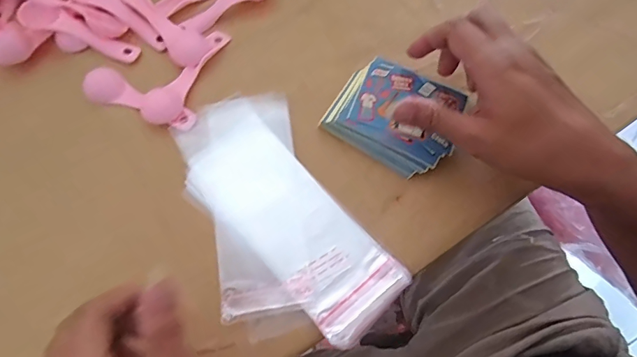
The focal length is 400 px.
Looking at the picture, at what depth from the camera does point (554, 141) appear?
255mm

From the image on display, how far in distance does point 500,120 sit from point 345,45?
0.588 ft

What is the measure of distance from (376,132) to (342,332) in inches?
6.29

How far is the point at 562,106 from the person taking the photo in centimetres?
26.3

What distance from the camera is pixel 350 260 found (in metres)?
0.313

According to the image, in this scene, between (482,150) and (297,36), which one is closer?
(482,150)

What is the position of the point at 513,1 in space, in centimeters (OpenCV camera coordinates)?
(19.1, -17.3, 39.4)

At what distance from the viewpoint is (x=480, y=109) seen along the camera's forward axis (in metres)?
0.293

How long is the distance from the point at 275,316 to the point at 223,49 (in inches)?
9.81

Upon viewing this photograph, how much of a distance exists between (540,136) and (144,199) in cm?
31.0

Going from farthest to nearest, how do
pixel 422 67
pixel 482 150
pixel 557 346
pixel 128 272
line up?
pixel 557 346 > pixel 422 67 > pixel 128 272 > pixel 482 150

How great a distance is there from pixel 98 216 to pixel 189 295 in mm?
112

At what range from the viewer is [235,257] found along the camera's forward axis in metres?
0.316

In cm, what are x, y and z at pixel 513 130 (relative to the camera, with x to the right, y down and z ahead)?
(12.9, -3.2, 26.6)

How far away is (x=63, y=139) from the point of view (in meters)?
0.362

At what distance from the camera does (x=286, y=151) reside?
0.345 metres

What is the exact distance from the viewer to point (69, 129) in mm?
364

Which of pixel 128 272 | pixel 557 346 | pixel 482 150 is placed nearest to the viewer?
pixel 482 150

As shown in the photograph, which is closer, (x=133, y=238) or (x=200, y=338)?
(x=200, y=338)

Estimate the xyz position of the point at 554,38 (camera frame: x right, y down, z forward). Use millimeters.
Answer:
(221, -132, 379)

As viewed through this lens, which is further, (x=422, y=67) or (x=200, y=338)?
(x=422, y=67)

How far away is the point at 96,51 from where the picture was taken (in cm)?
38.5

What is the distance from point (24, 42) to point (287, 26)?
0.254 meters
